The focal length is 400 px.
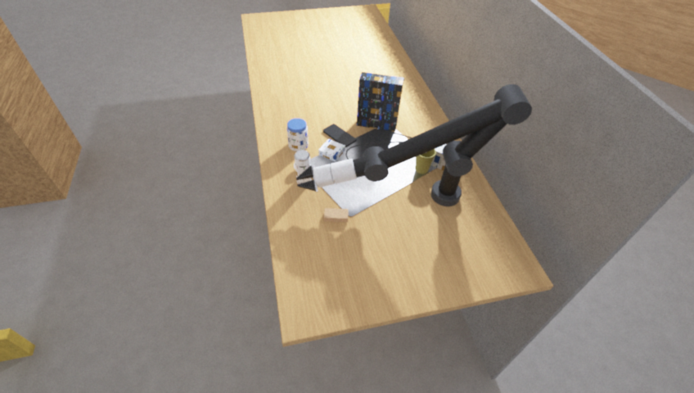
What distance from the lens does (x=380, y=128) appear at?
1.664m

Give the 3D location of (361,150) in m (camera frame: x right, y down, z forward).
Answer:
(0.057, -0.183, 1.579)

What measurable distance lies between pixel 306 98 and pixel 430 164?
0.674 metres

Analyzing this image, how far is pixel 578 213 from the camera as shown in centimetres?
119.6

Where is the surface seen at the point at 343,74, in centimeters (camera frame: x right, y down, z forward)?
(-1.8, -59.1, 193.8)

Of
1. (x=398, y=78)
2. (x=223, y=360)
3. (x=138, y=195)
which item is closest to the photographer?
(x=398, y=78)

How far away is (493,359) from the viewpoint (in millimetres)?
1865

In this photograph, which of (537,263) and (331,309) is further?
(537,263)

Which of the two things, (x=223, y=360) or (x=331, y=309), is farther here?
(x=223, y=360)

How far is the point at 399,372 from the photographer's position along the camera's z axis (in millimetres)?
1931

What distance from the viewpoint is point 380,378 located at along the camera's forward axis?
1.911 m

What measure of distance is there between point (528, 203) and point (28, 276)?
257.9cm

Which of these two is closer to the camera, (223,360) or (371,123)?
(371,123)

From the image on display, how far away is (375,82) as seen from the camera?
150.7 centimetres

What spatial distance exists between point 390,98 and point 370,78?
0.111 metres

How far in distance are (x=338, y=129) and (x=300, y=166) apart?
13.74 inches

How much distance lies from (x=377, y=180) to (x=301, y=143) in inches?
15.15

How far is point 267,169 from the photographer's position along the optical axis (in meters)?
1.499

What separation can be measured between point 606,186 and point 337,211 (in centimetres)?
78.3

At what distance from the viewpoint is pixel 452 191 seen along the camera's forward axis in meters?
1.369

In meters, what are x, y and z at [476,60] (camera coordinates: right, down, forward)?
(0.527, -0.553, 1.619)

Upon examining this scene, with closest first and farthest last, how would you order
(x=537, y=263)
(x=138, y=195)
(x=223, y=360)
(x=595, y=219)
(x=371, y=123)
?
(x=595, y=219) → (x=537, y=263) → (x=371, y=123) → (x=223, y=360) → (x=138, y=195)

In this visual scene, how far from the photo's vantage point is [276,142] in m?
1.597
